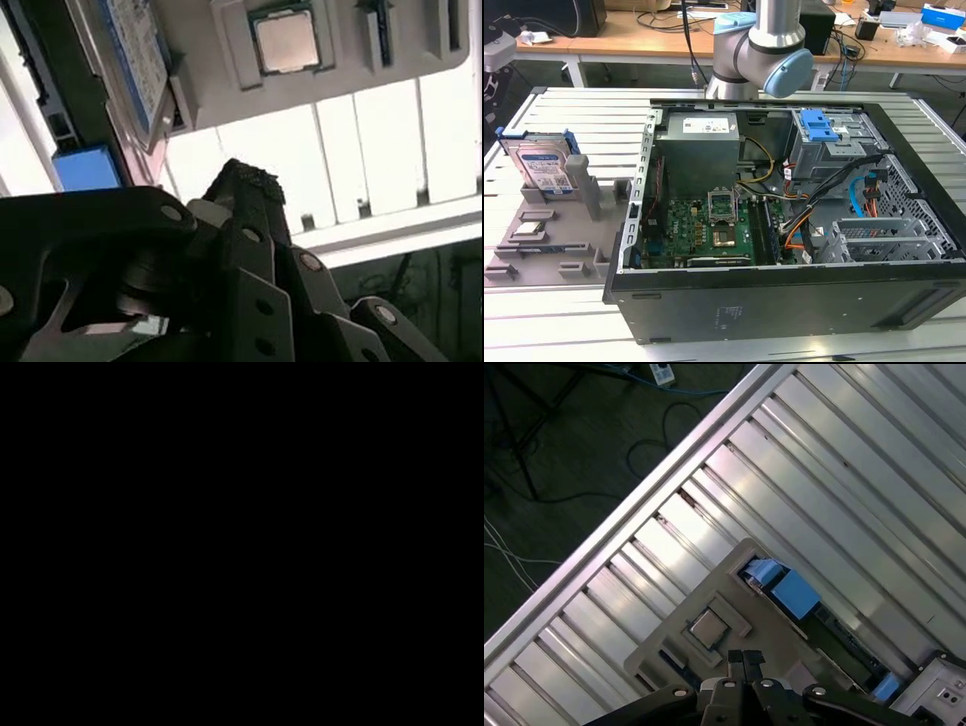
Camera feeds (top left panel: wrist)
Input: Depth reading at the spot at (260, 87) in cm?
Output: 31.7 cm
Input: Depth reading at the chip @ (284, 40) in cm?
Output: 30.6 cm
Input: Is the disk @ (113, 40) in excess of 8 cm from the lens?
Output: Yes
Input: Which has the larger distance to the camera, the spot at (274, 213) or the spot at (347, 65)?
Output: The spot at (347, 65)
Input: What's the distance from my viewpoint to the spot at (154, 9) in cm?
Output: 30.1 cm
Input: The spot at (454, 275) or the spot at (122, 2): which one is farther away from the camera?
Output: The spot at (454, 275)
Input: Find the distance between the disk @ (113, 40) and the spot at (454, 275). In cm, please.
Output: 139.6 cm
